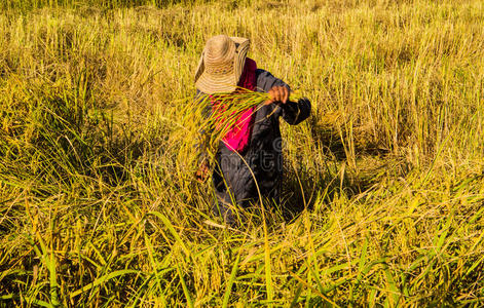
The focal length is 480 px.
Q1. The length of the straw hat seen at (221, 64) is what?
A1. around 0.37 m

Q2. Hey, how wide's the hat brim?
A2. around 0.39 m

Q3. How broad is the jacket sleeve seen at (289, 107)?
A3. around 0.17 m

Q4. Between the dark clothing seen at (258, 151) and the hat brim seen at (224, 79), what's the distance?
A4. around 0.52 m

